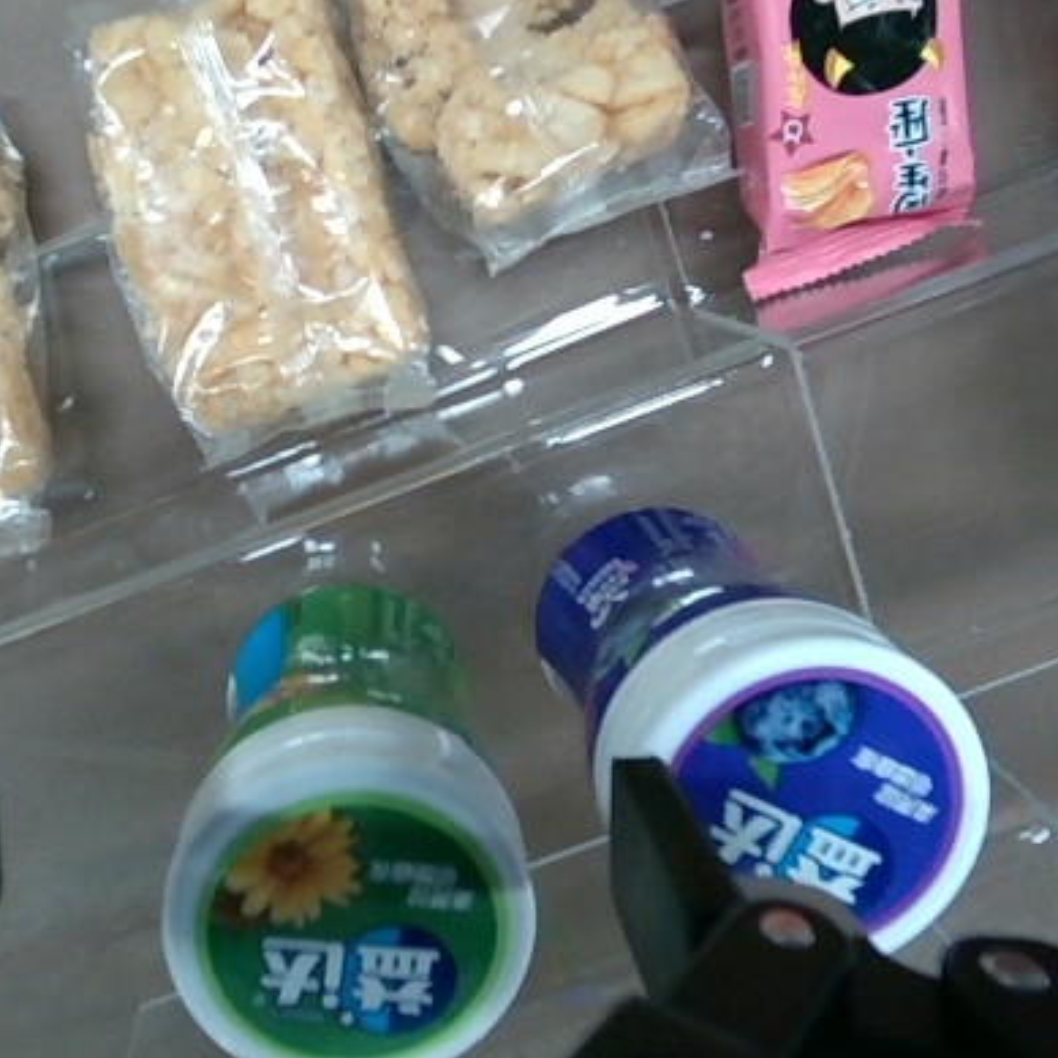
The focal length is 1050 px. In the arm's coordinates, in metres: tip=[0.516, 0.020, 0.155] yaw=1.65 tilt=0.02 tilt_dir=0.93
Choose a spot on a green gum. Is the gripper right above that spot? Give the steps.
Green gum: at (349, 833)
Going straight down, the gripper lands at: (313, 769)
Error right in the image ≈ 0.006 m
Error up in the image ≈ -0.006 m
Image right, in the arm's axes = (cos(yaw), sin(yaw)) = (cos(1.65), sin(1.65)) = (-0.079, 0.997)
Image up, in the arm's axes = (-sin(yaw), cos(yaw)) = (-0.997, -0.079)
Move = error right * image right + error up * image up = 0.006 * (-0.079, 0.997) + (-0.006) * (-0.997, -0.079) = (0.006, 0.006) m
New position = tip + move = (0.516, 0.020) + (0.006, 0.006) = (0.522, 0.026) m
Length of the move = sqrt(0.006^2 + 0.006^2) = 0.008 m
Lined up (within 0.02 m)? 0.008 < 0.02, so yes
